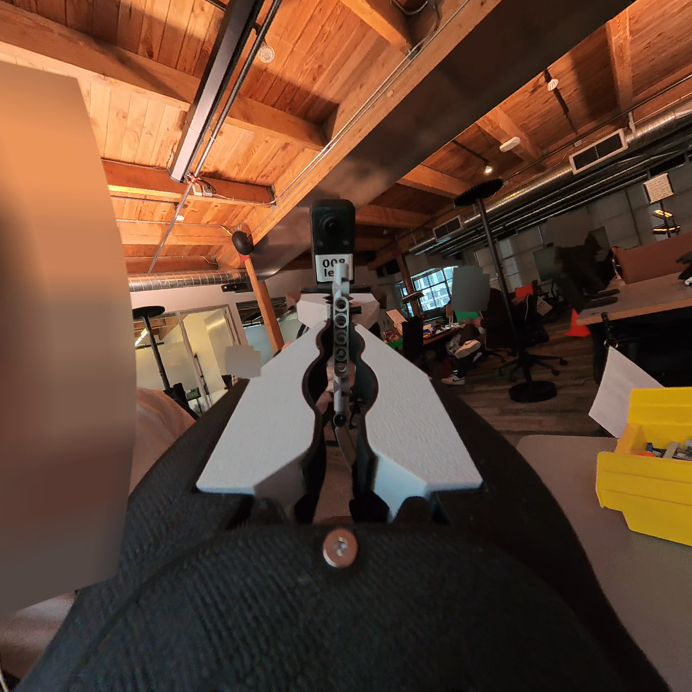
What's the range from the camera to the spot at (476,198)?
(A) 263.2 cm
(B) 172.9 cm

A

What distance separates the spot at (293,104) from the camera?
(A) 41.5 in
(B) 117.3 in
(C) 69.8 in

B

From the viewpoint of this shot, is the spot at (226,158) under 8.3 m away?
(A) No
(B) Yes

B

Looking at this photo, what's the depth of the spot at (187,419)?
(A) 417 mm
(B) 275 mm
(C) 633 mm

A

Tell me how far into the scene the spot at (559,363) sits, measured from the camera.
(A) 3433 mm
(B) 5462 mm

A

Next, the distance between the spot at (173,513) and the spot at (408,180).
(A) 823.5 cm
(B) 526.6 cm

B

